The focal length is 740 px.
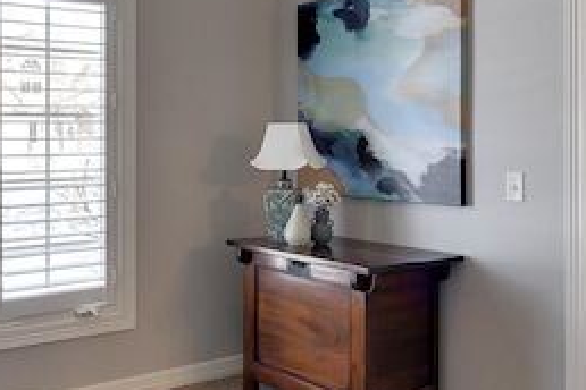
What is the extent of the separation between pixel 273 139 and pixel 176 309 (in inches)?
42.2

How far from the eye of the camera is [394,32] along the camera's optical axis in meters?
3.65

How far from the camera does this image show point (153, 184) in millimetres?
3845

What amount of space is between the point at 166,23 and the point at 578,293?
2298 millimetres

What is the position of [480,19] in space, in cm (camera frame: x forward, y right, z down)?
(333, 79, -77)

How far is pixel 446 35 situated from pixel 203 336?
2045 millimetres

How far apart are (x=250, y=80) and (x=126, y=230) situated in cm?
116

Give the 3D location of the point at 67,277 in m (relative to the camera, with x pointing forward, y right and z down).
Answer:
(3.53, -1.11, 0.40)

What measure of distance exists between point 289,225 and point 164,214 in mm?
698

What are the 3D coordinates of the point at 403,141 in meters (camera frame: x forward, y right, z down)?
(3.65, 0.51, -0.26)

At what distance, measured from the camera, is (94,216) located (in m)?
3.60

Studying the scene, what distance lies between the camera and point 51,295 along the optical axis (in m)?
3.48

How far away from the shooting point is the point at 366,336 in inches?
127

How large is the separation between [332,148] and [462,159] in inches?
30.9

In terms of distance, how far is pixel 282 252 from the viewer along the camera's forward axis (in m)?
3.54

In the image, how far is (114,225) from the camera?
368 cm

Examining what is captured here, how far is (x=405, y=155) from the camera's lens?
3649 millimetres

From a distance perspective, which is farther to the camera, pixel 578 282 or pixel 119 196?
pixel 119 196

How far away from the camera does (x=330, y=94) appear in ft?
13.1

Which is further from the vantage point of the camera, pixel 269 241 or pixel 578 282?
pixel 269 241

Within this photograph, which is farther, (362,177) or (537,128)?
(362,177)
